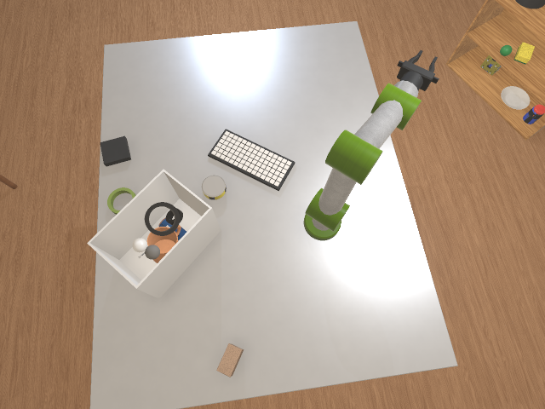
The 3D distance between the box at column 115, row 151 and pixel column 280, row 65 comes to 0.75 m.
Of pixel column 97, row 128 and the can at column 214, row 187, the lower depth value goes to the can at column 214, row 187.
The distance between the lens and the box at column 115, row 151 is 1.36 m.
The picture puts the keyboard at column 251, row 159 at a depth of 1.36 m.
The distance between the lens and pixel column 174, row 228 is 1.09 m.
